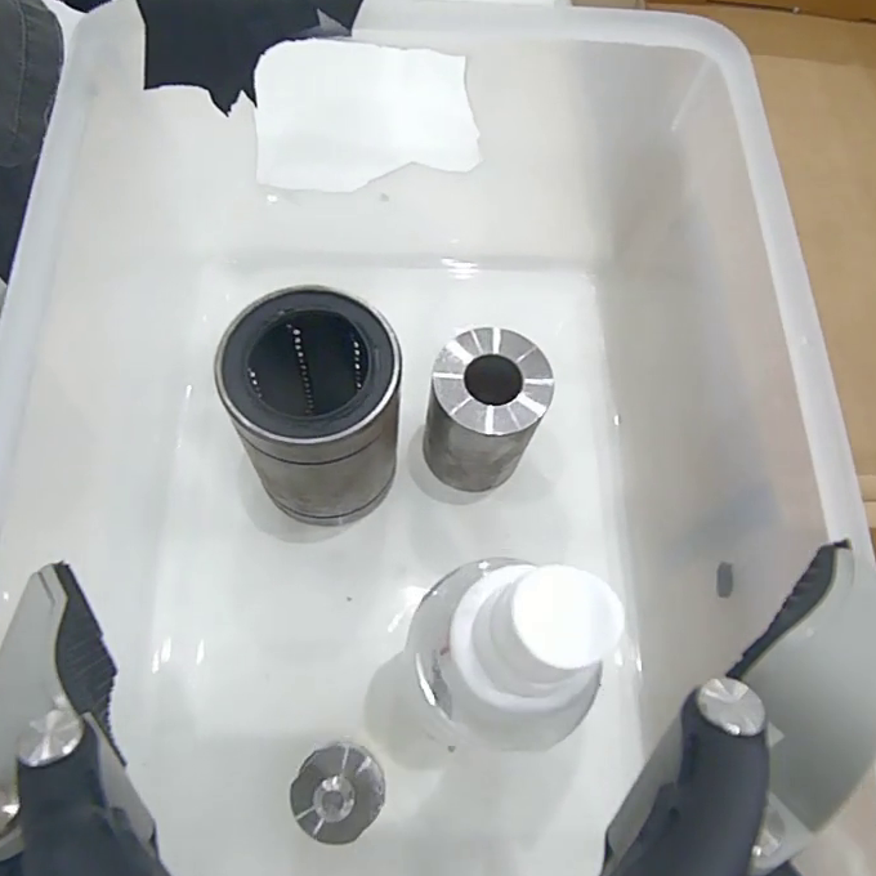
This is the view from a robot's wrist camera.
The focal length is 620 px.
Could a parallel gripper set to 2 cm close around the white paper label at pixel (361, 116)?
No.

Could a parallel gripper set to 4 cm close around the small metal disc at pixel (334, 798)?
Yes.

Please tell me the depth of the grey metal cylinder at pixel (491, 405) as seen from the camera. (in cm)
20.3 cm.

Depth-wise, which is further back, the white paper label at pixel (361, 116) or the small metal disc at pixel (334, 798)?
The white paper label.

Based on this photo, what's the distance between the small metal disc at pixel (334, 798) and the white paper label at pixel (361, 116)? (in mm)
210 mm.

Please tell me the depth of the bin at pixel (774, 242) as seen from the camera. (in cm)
15.4 cm.

